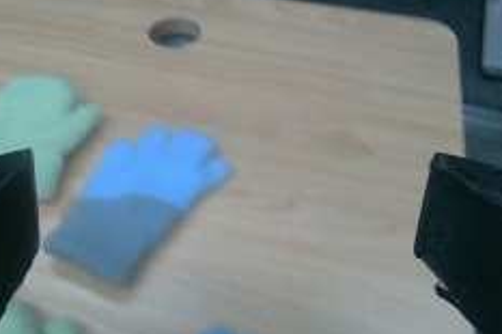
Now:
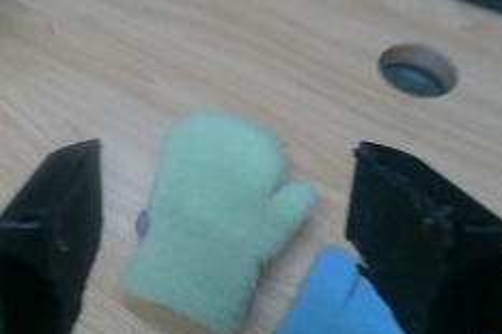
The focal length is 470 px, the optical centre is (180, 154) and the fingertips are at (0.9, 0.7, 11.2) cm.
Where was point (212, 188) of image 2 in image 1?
[26, 119]
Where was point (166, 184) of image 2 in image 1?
out of view
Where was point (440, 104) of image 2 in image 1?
[191, 49]
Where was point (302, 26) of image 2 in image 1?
[95, 20]
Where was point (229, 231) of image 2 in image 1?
[39, 140]
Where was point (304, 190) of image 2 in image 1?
[91, 107]
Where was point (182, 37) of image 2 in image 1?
[7, 42]
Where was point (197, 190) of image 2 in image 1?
[16, 123]
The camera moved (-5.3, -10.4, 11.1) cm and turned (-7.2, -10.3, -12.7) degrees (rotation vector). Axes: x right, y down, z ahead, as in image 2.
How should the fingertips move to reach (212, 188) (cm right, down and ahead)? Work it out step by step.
Same point in image 1: (26, 119)
Lens distortion: small
Corrected for the turn = (26, 119) rotated by (7.2, 10.3, 12.7) degrees = (130, 38)
Disparity in y = 38 - 188 = -150 px
Pixels from centre = 38 - 154 = -116 px
Depth = (focal length * move down - pixels from centre * move ahead) / disparity = (470 * (-10.4) - (-116) * 11.1) / (-150) = (-4888 - (-1287.6)) / (-150) = -3600.4 / (-150) = 24.0 cm
Right of the camera = (x - centre x) * depth / focal length = (212 - 180) * 24.0 / 470 = 1.6 cm
Down from the camera = (y - centre y) * depth / focal length = (188 - 154) * 24.0 / 470 = 1.7 cm
Offset = (right, down, depth) - fingertips = (1.6, 1.7, 24.0) - (0.9, 0.7, 11.2) = (0.7, 1.0, 12.8) cm
If I closed now, would that point be between the fingertips? no
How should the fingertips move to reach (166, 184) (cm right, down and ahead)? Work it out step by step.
Same point in image 1: out of view, so can't triangulate
Estimated depth ≈ 24.6 cm
Right of the camera = (x - centre x) * depth / focal length = (166 - 180) * 24.6 / 470 = -0.7 cm
Down from the camera = (y - centre y) * depth / focal length = (184 - 154) * 24.6 / 470 = 1.6 cm
Offset = (right, down, depth) - fingertips = (-0.7, 1.6, 24.6) - (0.9, 0.7, 11.2) = (-1.6, 0.9, 13.4) cm
If I closed now, would that point be between the fingertips? no
